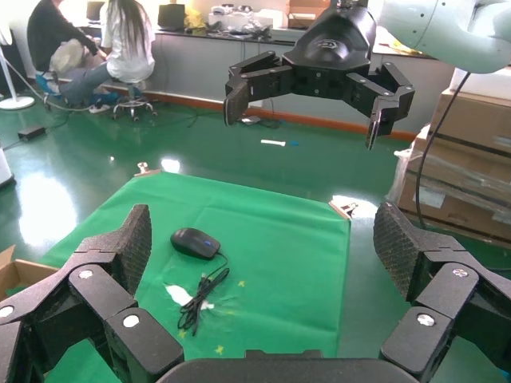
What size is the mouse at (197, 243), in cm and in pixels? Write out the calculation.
Physical size ≈ 9.9 cm
Edge pixels: (172, 235), (219, 251)
Size in pixels = √((219 - 172)² + (251 - 235)²) = 50 px
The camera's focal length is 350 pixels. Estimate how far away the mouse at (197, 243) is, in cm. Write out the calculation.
Distance = focal length · physical size / size in pixels = 350 · 9.9 / 50 = 69.3 cm
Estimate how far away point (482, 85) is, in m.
1.342
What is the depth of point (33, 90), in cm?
352.8
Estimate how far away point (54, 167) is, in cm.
243.7
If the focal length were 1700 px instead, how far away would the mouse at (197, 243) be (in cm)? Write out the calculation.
Distance = focal length · physical size / size in pixels = 1700 · 9.9 / 50 = 336.6 cm
